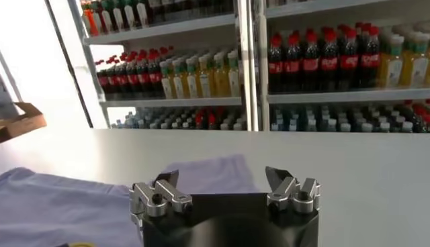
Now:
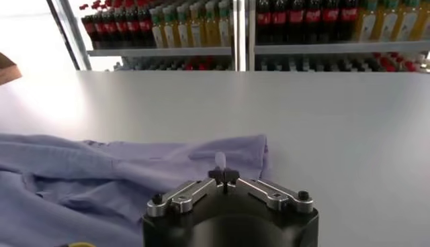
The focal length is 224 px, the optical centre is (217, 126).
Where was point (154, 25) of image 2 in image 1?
[164, 76]
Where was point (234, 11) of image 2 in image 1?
[245, 60]
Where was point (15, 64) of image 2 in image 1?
[41, 113]
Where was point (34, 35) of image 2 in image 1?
[61, 87]
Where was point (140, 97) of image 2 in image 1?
[124, 165]
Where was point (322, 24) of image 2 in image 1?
[340, 71]
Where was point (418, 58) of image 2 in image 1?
out of view
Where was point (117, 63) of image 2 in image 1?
[130, 113]
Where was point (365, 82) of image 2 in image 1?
[410, 148]
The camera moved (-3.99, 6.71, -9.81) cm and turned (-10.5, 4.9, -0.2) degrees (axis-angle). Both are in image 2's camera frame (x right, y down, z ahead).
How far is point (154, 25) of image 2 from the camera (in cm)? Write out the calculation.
Same point in image 1: (164, 76)
Lens distortion: small
With the camera's turn undone = (164, 76) rotated by (10.5, -4.9, 0.2) degrees = (140, 28)
Disparity in x = 140 - 154 = -14 px
Pixels from centre = 140 - 217 = -77 px
Depth = (focal length · move right - pixels from centre · move ahead) / disparity = (224 · (-3.99) - (-77) · (-9.81)) / (-14) = (-893.76 - 755.37) / (-14) = -1649.13 / (-14) = 117.8 cm
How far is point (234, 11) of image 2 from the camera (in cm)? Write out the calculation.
Same point in image 1: (245, 60)
Lens distortion: small
With the camera's turn undone = (245, 60) rotated by (10.5, -4.9, 0.2) degrees = (227, 13)
Disparity in x = 227 - 234 = -7 px, too small to triangulate
Depth by eye ≈ 92.2 cm
